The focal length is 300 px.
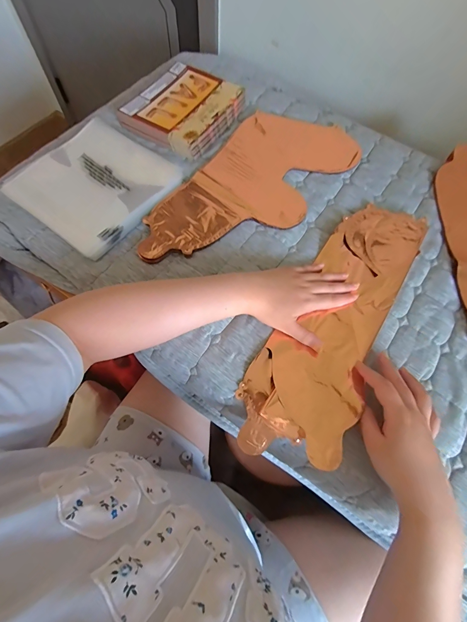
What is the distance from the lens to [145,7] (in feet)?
4.54

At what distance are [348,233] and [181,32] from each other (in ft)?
2.92

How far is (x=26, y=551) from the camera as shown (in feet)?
0.63

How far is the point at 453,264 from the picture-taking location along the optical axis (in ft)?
1.56

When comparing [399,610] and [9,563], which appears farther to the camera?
[399,610]

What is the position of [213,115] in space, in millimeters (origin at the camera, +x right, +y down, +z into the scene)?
(-38, -367, 561)

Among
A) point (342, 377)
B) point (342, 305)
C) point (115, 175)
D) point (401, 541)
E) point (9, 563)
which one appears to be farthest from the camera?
point (115, 175)

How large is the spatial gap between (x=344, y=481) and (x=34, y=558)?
0.32 metres

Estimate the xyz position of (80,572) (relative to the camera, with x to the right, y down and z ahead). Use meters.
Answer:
(-0.101, 0.173, 0.198)

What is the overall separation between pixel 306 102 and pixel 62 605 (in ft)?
2.69

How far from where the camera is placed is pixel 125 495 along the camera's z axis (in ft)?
0.88

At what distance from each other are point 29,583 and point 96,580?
39 millimetres

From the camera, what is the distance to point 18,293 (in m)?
0.63

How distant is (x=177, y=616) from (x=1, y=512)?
0.14 metres

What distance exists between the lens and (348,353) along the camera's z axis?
0.41 metres

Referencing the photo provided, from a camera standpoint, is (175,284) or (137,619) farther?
(175,284)

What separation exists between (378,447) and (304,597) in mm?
325

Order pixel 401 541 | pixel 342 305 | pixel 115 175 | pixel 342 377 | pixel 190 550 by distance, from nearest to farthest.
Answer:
pixel 190 550
pixel 401 541
pixel 342 377
pixel 342 305
pixel 115 175

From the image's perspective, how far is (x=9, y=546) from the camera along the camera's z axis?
18.9 centimetres

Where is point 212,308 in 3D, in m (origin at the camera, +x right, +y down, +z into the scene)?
(-0.027, -0.003, 0.382)

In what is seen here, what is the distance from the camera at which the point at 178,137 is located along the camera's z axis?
1.770 feet

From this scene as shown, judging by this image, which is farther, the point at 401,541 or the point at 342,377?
the point at 342,377

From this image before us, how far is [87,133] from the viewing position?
525 millimetres
